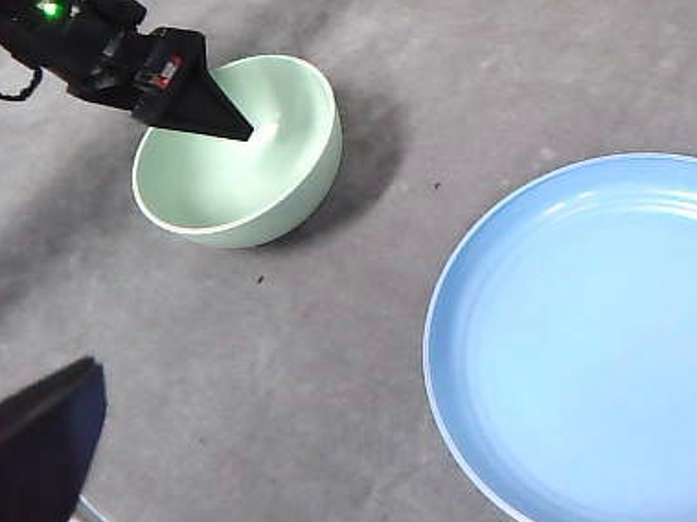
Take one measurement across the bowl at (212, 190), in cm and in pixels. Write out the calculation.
Physical size: about 13.2 cm
Edge pixels: (167, 230), (326, 80)
Size in the image = sqrt((326 - 167)^2 + (230 - 80)^2) = 219 px
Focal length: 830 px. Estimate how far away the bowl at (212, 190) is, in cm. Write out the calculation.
Distance from the camera = focal length * physical size / size in the image = 830 * 13.2 / 219 = 50.0 cm
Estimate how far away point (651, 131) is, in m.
0.472
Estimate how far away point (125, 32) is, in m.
0.460
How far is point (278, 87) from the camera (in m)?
0.548
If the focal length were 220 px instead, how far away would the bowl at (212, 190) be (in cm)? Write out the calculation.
Distance from the camera = focal length * physical size / size in the image = 220 * 13.2 / 219 = 13.3 cm
